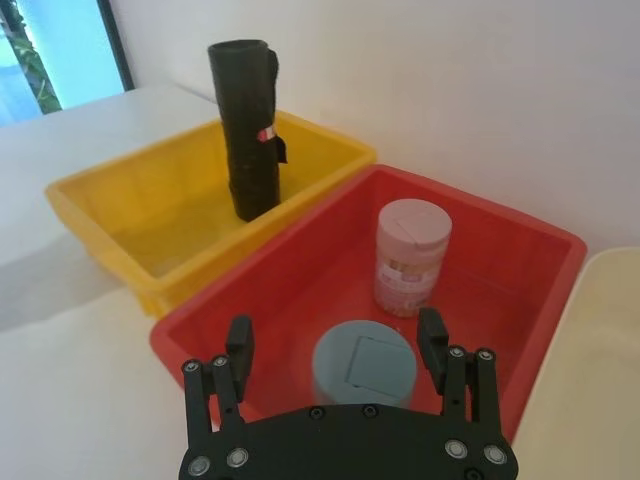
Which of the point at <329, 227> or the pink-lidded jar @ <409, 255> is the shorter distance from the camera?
That would be the pink-lidded jar @ <409, 255>.
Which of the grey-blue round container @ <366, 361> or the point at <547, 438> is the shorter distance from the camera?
That would be the grey-blue round container @ <366, 361>.
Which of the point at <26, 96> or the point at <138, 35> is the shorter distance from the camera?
That would be the point at <138, 35>.
